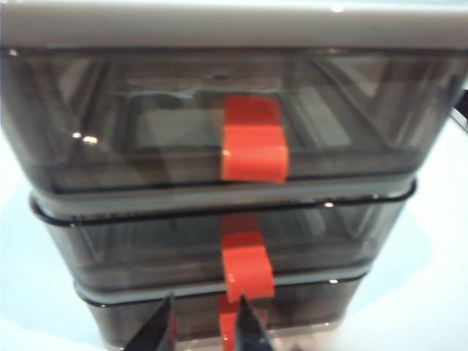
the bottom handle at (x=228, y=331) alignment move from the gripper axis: Right: 0.4 centimeters, down: 5.5 centimeters.
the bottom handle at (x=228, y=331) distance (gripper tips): 6.5 centimeters.
